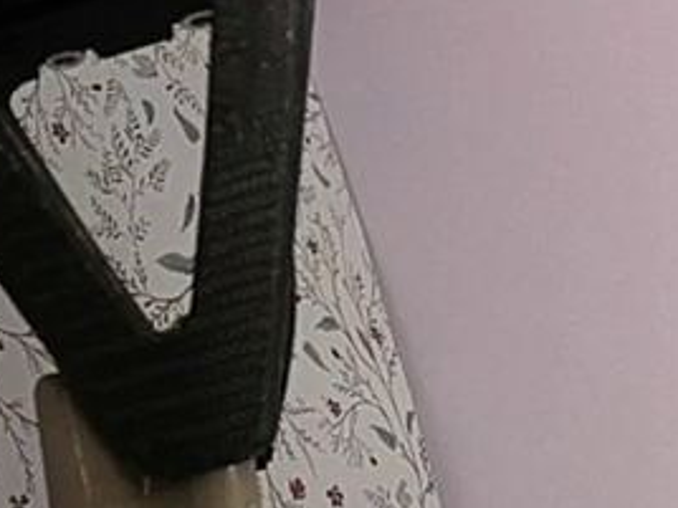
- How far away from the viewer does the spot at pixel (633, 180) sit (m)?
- 0.652 m from the camera.
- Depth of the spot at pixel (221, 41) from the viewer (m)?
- That's 0.085 m.
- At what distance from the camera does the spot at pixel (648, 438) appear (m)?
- It's roughly 0.613 m from the lens.
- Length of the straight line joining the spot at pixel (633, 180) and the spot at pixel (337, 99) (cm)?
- I get 31.0 cm.
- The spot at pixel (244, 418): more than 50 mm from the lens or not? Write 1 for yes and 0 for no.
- 1
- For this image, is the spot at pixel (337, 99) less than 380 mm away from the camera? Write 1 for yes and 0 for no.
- 0
